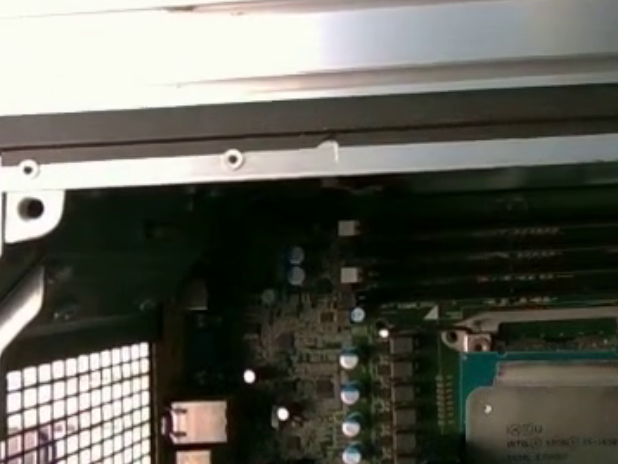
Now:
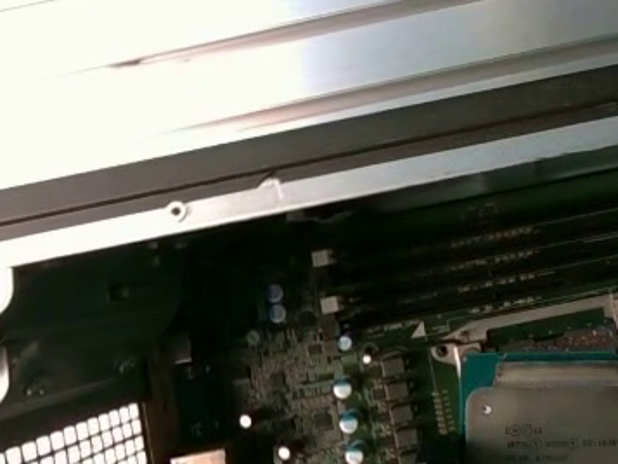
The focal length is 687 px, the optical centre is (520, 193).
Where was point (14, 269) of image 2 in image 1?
[67, 192]
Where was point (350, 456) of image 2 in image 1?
[347, 426]
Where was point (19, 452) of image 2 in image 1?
[36, 373]
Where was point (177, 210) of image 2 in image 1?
[234, 158]
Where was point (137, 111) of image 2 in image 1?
[186, 57]
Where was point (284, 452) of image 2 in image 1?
[283, 413]
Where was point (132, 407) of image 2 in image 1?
[143, 346]
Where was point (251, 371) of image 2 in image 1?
[261, 328]
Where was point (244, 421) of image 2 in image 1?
[248, 376]
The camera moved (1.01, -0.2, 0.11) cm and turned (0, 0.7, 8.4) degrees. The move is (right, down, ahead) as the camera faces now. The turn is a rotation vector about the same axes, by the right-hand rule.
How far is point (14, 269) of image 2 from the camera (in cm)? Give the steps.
In image 1: (67, 192)
Lens distortion: too large to triangulate
Depth by eye ≈ 16.3 cm
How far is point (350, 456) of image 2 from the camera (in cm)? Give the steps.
In image 1: (347, 426)
Lens distortion: small
Without the rotation = (347, 426) rotated by (0, -0.7, -8.4) degrees = (374, 450)
Shift in x = 374 - 350 = 24 px
Pixels from centre = 374 - 520 = -146 px
Depth = (focal length × move right - pixels from centre × move ahead) / shift = (687 × 1.01 - (-146) × 0.11) / 24 = (693.87 - (-16.06)) / 24 = 709.93 / 24 = 29.6 cm
